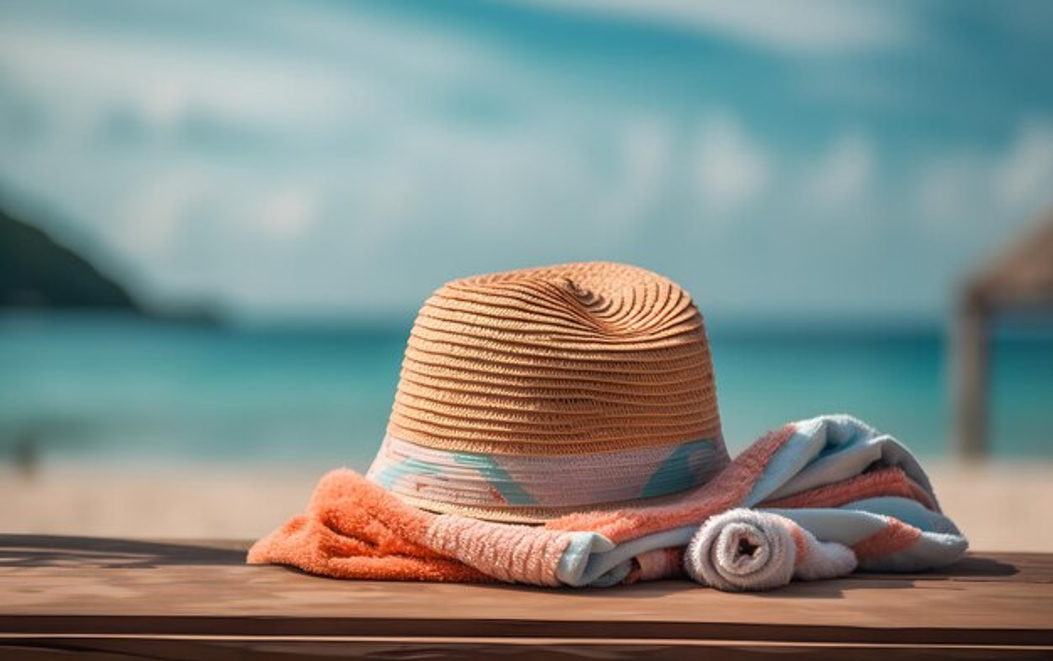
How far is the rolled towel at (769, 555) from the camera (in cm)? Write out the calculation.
Edge pixels: (682, 558), (857, 558)
Actual size ≈ 29.8 cm
Size in the image = 857 - 682 = 175 px
Focal length ≈ 1360 px
Depth = focal length * actual size / size in the image = 1360 * 29.8 / 175 = 231.6 cm
